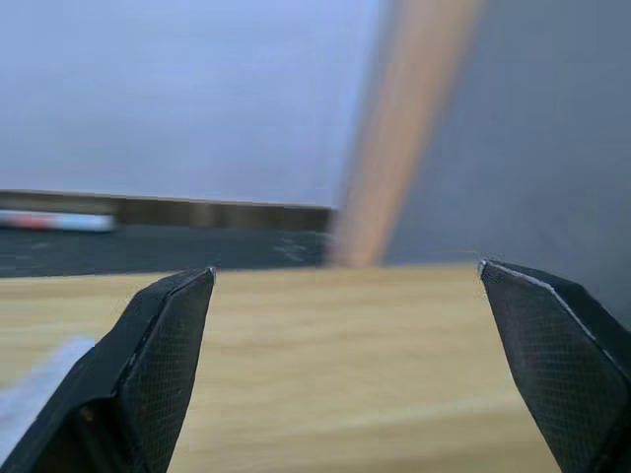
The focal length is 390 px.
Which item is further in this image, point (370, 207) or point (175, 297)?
point (370, 207)

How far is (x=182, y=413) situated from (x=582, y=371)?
77 mm

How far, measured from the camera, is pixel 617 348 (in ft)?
0.204

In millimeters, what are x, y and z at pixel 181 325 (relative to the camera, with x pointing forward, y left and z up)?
(80, 28, -19)

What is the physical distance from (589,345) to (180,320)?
0.076 meters

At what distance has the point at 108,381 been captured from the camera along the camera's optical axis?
58mm

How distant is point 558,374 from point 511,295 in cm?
2.1

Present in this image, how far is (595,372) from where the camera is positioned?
0.064 m

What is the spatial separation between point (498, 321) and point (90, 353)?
0.090m

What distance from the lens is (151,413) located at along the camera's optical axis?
0.217ft

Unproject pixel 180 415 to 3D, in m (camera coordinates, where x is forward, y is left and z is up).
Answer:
(0.078, 0.028, -0.037)

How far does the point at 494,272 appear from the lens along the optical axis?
97 millimetres

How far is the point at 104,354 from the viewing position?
0.063 m

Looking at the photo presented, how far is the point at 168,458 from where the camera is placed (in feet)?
0.237

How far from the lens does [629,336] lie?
0.064 metres

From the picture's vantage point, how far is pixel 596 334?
0.212 ft

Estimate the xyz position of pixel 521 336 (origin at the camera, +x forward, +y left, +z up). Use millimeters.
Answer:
(85, -46, -23)

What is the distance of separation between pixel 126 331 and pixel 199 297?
2.5 centimetres
